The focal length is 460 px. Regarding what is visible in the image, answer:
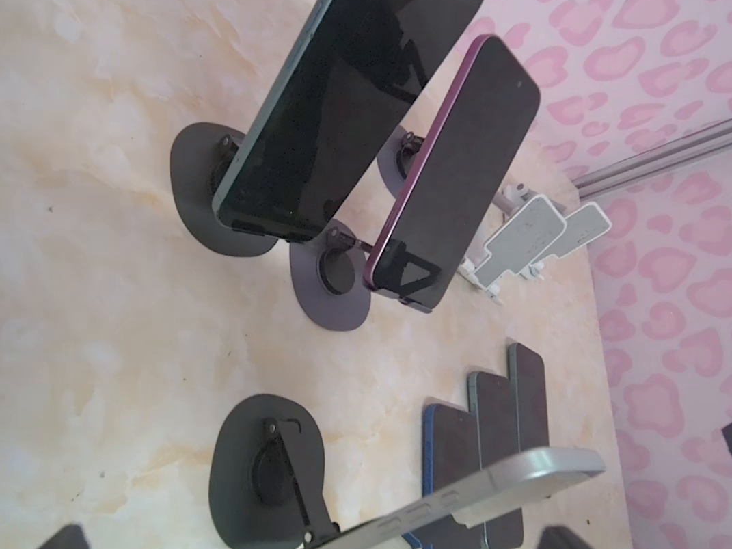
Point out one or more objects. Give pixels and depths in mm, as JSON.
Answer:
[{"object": "purple-edged phone", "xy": [459, 164], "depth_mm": 282}, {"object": "dark round-based stand", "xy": [266, 483], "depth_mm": 251}]

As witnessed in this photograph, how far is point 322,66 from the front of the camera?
191 millimetres

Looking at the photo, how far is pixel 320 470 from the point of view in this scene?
289 millimetres

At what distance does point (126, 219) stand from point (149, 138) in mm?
50

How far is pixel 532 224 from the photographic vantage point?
1.507ft

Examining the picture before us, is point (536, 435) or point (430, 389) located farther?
point (536, 435)

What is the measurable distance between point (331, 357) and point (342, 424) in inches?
1.69

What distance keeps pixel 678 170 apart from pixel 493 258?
0.577m

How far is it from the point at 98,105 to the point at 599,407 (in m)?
0.732

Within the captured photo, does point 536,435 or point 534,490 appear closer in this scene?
point 534,490

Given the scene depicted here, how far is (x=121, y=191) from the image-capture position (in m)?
0.231

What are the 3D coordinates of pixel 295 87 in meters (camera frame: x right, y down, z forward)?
(-0.030, -0.073, 0.191)

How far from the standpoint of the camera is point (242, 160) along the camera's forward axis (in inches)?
8.03

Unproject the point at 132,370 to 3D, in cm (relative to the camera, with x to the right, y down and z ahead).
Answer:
(-11.6, 4.4, 21.4)

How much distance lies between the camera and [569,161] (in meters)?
0.886

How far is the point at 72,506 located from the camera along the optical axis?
0.181 meters

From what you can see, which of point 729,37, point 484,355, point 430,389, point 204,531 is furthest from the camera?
point 729,37

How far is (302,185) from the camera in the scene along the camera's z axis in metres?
0.232
